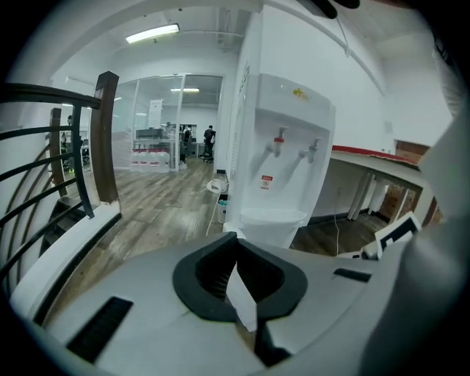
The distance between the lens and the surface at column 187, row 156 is 4.4m.
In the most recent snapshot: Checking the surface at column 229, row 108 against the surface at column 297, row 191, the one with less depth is the surface at column 297, row 191.
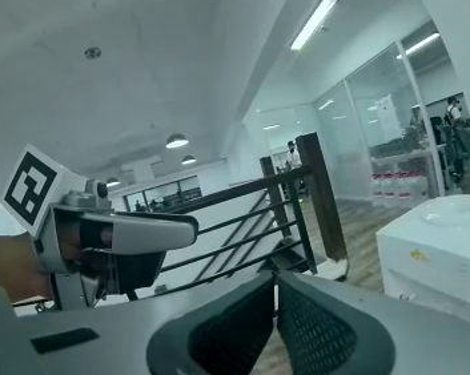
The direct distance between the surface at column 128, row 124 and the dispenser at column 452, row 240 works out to 5.6m.
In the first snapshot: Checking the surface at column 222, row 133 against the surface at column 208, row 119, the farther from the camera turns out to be the surface at column 208, row 119.
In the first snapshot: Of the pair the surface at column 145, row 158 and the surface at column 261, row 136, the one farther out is the surface at column 145, row 158.
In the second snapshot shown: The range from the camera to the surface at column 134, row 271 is 0.2m.
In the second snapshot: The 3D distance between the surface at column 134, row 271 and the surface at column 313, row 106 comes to 4.6m.
